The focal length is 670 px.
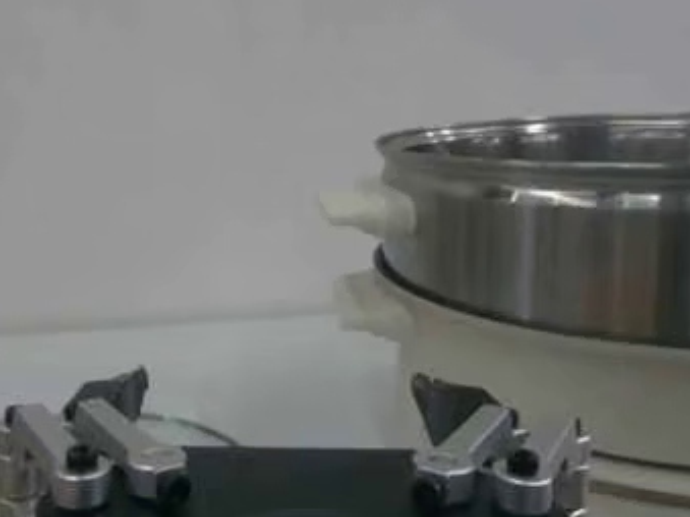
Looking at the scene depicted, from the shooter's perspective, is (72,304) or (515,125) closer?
(515,125)

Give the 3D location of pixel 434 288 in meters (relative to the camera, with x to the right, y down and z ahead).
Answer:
(0.045, 0.015, 0.362)

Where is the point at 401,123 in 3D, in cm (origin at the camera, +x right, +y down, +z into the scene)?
(5.8, -14.5, 72.3)

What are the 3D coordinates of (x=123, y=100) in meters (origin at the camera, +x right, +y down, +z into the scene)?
(-0.232, -0.164, 0.669)

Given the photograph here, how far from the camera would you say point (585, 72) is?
733 millimetres

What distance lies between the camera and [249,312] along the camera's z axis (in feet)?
2.48

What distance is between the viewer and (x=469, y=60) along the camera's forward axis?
0.71m

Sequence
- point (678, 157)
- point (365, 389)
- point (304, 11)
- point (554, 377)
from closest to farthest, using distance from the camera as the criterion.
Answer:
point (554, 377), point (678, 157), point (365, 389), point (304, 11)

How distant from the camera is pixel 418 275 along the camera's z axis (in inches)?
14.65

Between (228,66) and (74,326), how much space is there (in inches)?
13.41

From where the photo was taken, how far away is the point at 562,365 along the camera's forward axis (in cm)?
32.3

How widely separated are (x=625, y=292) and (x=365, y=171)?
0.45 metres

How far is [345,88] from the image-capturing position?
0.70 meters

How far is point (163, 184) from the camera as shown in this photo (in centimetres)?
70.2

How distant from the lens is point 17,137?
662 mm

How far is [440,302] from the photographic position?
14.07 inches

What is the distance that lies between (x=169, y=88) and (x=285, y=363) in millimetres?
305

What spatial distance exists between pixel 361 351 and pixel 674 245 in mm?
385

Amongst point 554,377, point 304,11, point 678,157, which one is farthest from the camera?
point 304,11

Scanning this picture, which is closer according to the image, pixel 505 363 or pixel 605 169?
pixel 605 169

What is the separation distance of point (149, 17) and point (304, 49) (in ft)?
0.53

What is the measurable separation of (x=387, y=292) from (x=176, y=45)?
1.324ft

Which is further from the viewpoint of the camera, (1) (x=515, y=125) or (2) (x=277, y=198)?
(2) (x=277, y=198)
